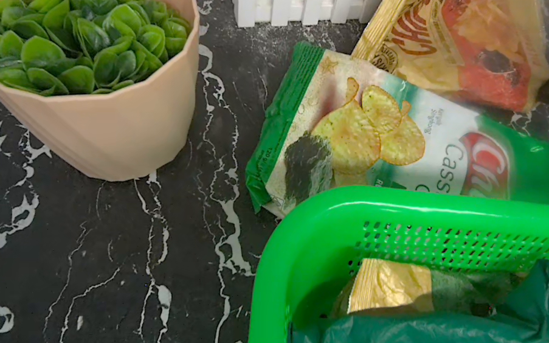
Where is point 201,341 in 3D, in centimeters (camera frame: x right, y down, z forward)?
(-4.8, 11.2, 30.6)

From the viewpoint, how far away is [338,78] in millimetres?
381

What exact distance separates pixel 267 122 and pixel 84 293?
18.6cm

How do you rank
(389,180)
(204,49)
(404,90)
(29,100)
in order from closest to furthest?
(29,100), (389,180), (404,90), (204,49)

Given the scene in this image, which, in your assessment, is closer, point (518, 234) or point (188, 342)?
point (518, 234)

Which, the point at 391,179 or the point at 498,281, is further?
the point at 391,179

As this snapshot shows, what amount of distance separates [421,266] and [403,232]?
0.113 feet

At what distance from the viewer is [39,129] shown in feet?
0.914

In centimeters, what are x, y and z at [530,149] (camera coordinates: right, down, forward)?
(26.2, -2.1, 37.9)

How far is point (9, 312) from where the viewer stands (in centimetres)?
31.1

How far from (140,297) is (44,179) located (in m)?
0.123

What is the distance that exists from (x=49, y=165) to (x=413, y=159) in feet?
1.006

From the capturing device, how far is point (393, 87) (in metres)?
0.389

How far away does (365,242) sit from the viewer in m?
0.271

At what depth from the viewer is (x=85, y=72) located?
25.9 centimetres

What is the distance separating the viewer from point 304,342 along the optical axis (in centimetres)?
25.4

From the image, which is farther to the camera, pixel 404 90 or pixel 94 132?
pixel 404 90

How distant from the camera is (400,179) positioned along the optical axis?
13.94 inches

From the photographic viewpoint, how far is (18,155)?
1.203 ft

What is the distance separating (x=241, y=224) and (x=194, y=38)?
145 mm

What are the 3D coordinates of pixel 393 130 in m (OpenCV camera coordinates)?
(0.115, -0.037, 0.372)

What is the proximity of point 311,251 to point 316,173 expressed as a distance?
9.5 centimetres

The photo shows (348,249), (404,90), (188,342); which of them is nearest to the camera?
(348,249)
